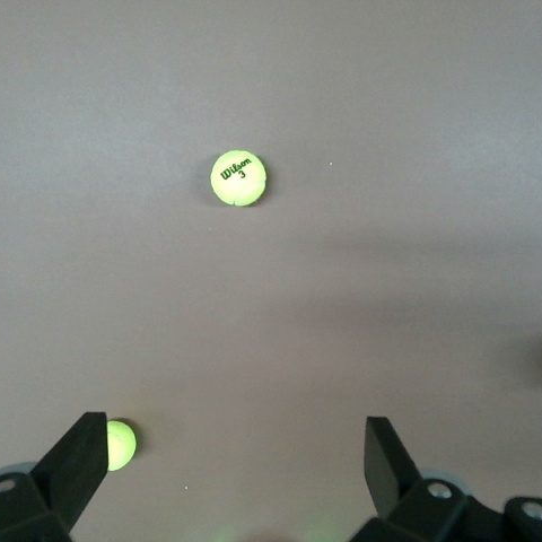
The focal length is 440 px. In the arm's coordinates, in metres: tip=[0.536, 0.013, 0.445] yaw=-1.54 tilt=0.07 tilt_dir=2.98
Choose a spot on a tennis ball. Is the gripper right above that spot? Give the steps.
Tennis ball: pixel (239, 174)
Spot straight below the gripper: (261, 270)
Gap right in the image ≈ -0.022 m
Gap up in the image ≈ 0.126 m
Image right, in the arm's axes = (cos(yaw), sin(yaw)) = (cos(-1.54), sin(-1.54)) = (0.031, -1.000)
Image up, in the arm's axes = (-sin(yaw), cos(yaw)) = (1.000, 0.031)
Move = gap right × image right + gap up × image up = -0.022 × (0.031, -1.000) + 0.126 × (1.000, 0.031) = (0.125, 0.026) m
Target = tip + move = (0.536, 0.013) + (0.125, 0.026) = (0.661, 0.039) m
Distance to move = √(0.125² + 0.026²) = 0.128 m
Lined up (within 0.02 m)? 0.128 ≥ 0.02, so no
